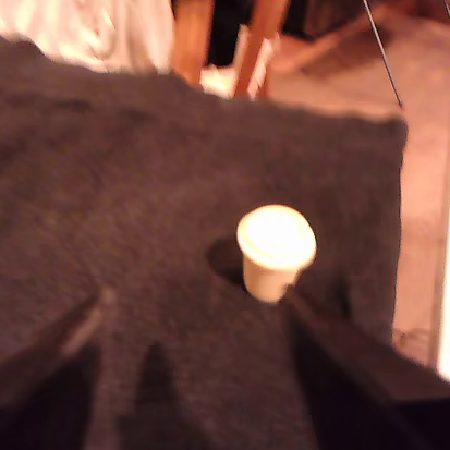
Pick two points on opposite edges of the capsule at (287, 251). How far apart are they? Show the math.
Physical span ≈ 3.5 cm
Opposite edges: (241, 259), (316, 246)
Span in the image = √((316 − 241)² + (259 − 246)²) = 76 px
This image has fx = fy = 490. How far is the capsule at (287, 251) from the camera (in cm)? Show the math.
Depth = focal length × physical span / span in the image = 490 × 3.5 / 76 = 22.6 cm
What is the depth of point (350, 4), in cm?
218.4
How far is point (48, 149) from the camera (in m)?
0.35
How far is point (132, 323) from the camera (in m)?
0.24
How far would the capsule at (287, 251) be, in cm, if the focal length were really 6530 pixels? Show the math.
Depth = focal length × physical span / span in the image = 6530 × 3.5 / 76 = 300.7 cm
